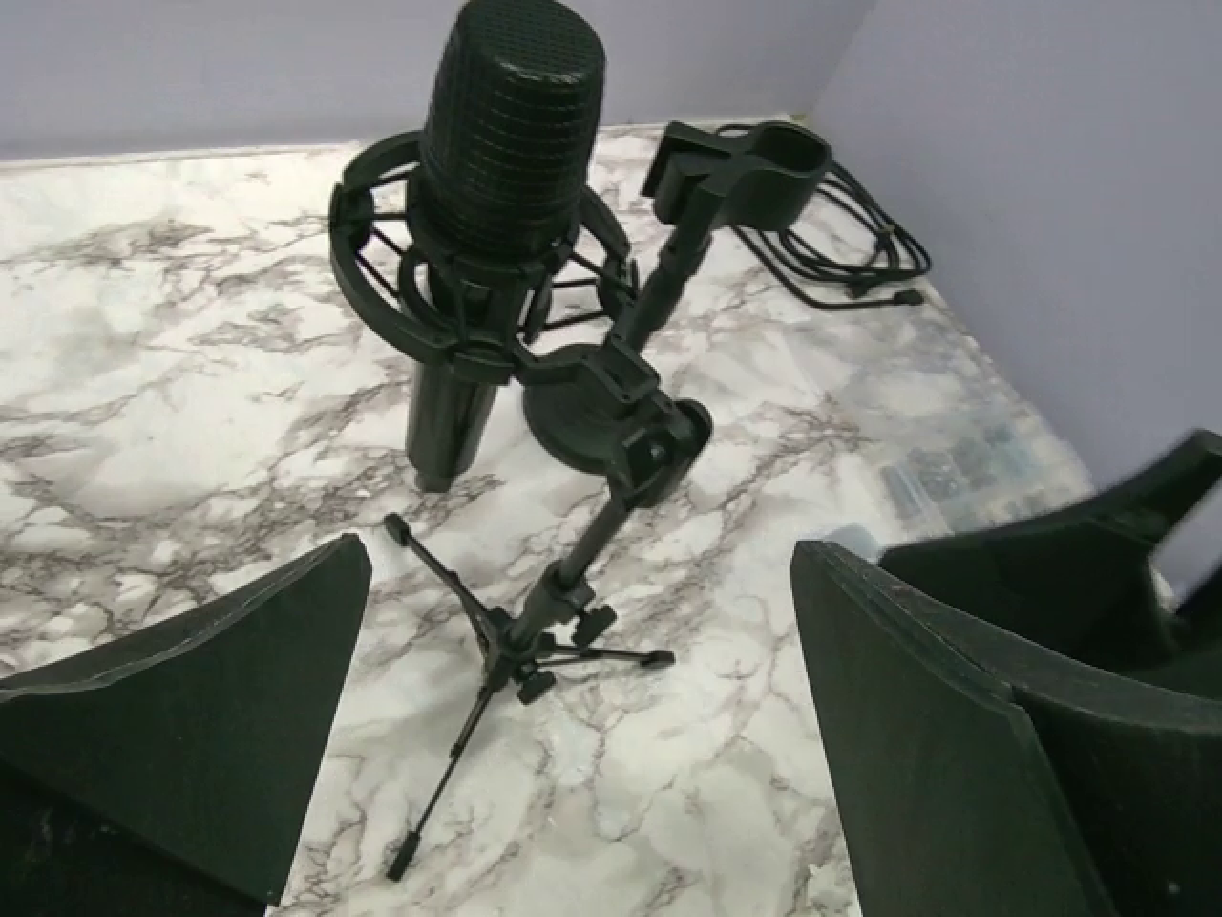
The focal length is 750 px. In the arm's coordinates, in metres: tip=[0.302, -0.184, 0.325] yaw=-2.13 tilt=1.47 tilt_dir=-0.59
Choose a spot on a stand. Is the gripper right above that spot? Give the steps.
Stand: pixel (663, 434)
Where the gripper would land: (410, 812)
Offset right in the picture ≈ 0.030 m
Offset up in the picture ≈ 0.055 m
Picture right, in the arm's axes = (cos(yaw), sin(yaw)) = (cos(-2.13), sin(-2.13)) = (-0.531, -0.848)
Picture up, in the arm's axes = (-sin(yaw), cos(yaw)) = (0.848, -0.531)
Move = offset right · picture right + offset up · picture up = 0.030 · (-0.531, -0.848) + 0.055 · (0.848, -0.531) = (0.031, -0.055) m
Target = tip + move = (0.302, -0.184) + (0.031, -0.055) = (0.333, -0.239) m
Length of the move = √(0.031² + (-0.055)²) = 0.063 m
Lined up (within 0.02 m)? 0.063 ≥ 0.02, so no
